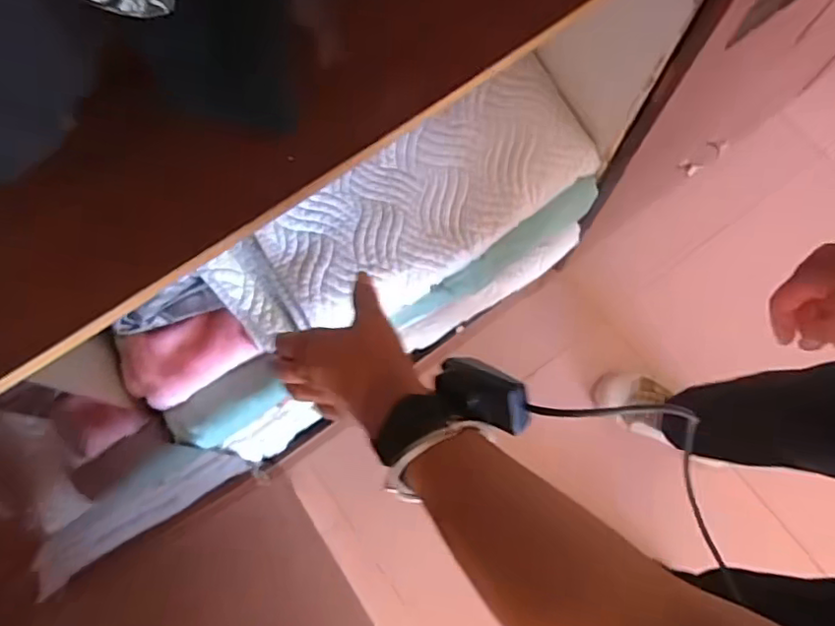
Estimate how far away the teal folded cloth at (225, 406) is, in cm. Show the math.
Edge pixels: (173, 438), (277, 375)
Physical size ≈ 12.7 cm
Size in pixels = sqrt((277 - 173)^2 + (438 - 375)^2) = 122 px
Focal length ≈ 620 px
Depth = focal length * physical size / size in pixels = 620 * 12.7 / 122 = 64.5 cm
